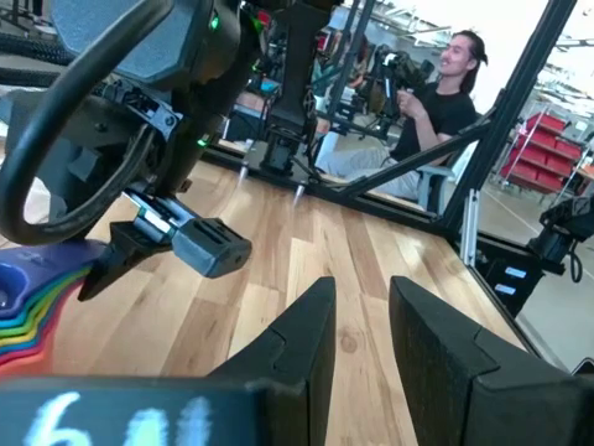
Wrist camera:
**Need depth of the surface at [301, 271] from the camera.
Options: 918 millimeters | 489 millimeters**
489 millimeters

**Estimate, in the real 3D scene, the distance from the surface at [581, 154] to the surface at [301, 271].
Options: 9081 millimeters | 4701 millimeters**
4701 millimeters

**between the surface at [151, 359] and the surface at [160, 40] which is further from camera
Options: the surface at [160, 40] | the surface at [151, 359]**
the surface at [151, 359]

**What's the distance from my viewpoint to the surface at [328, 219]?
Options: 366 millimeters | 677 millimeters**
677 millimeters

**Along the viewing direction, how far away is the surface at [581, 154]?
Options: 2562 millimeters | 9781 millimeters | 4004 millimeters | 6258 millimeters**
4004 millimeters

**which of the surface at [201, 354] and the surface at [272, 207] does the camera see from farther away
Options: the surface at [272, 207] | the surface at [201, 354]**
the surface at [272, 207]

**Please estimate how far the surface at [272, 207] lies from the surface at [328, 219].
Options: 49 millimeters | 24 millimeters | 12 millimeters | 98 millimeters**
98 millimeters

